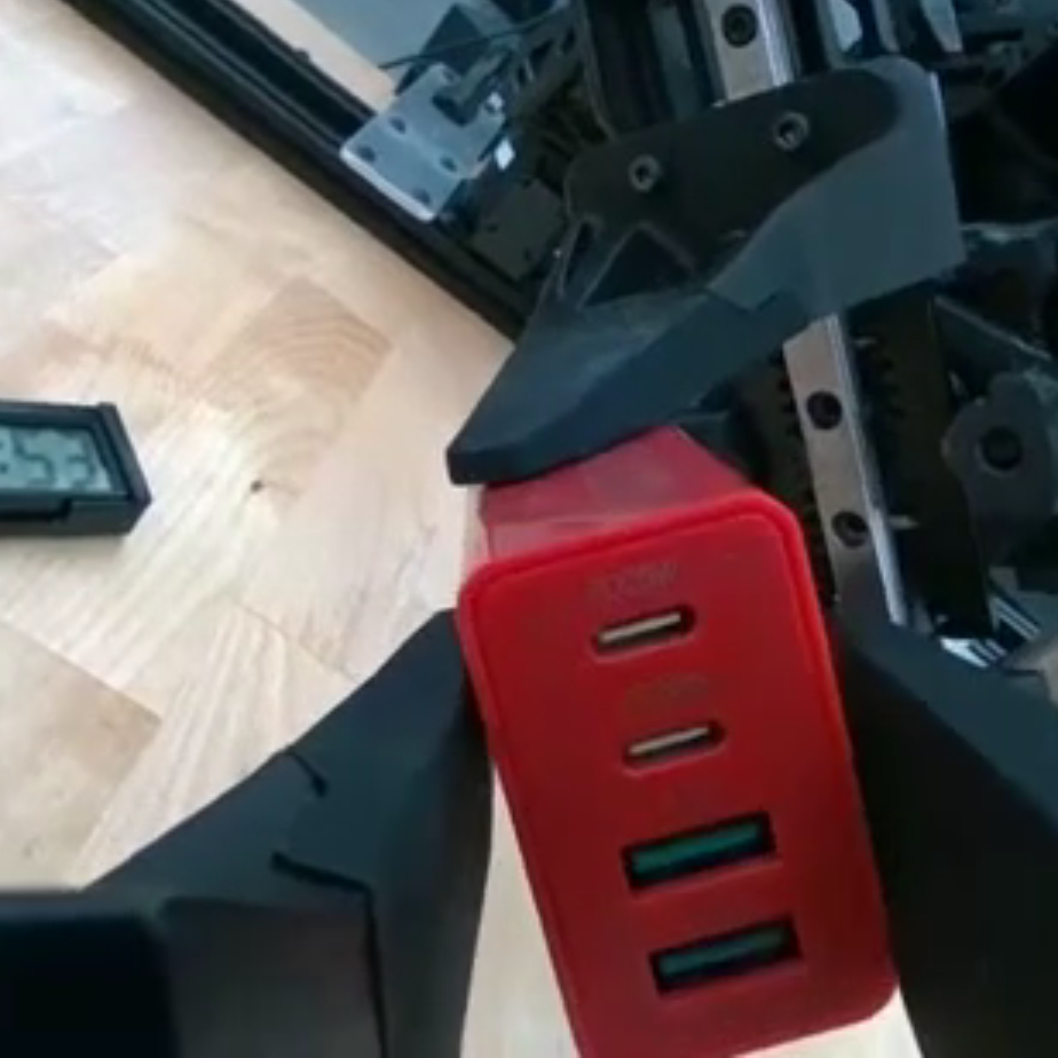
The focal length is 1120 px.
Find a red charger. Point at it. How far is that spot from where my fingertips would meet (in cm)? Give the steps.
Where the fingertips would meet: at (654, 645), depth: about 11.0 cm
Red charger: at (647, 647), depth: about 8.6 cm
Ahead = object depth - fingertip depth = 8.6 - 11.0 = -2.4 cm
Right of the fingertips: about -0.3 cm
Down from the fingertips: about -0.4 cm
Straight-line distance = sqrt(ahead^2 + right^2 + down^2) = sqrt((-2.4)^2 + (-0.3)^2 + (-0.4)^2) = 2.5 cm
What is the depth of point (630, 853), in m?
0.087
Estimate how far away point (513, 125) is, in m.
0.521
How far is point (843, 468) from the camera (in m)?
0.177
